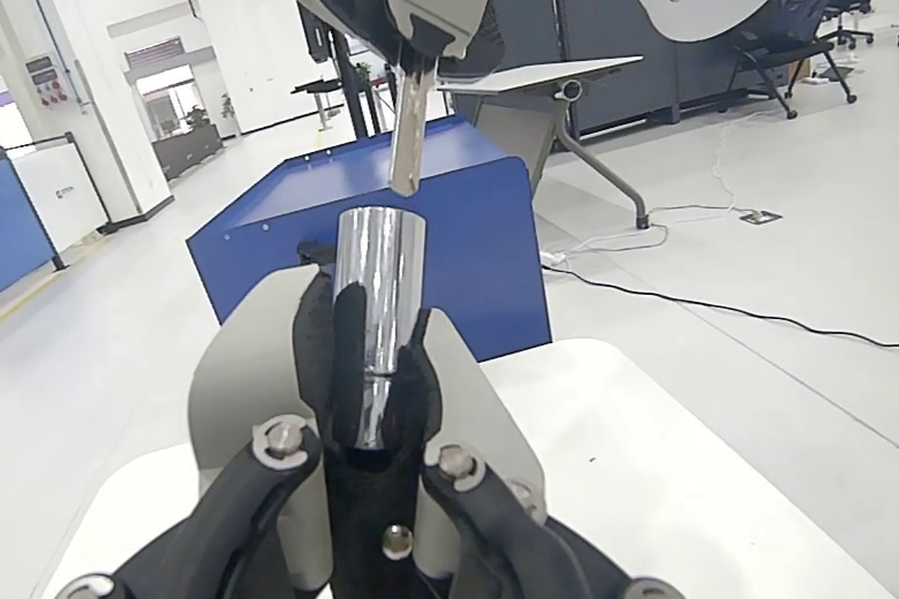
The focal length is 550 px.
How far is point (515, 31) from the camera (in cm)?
377.2
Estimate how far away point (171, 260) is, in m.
4.26
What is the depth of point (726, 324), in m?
1.67
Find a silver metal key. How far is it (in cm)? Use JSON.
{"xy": [408, 135], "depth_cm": 13.0}
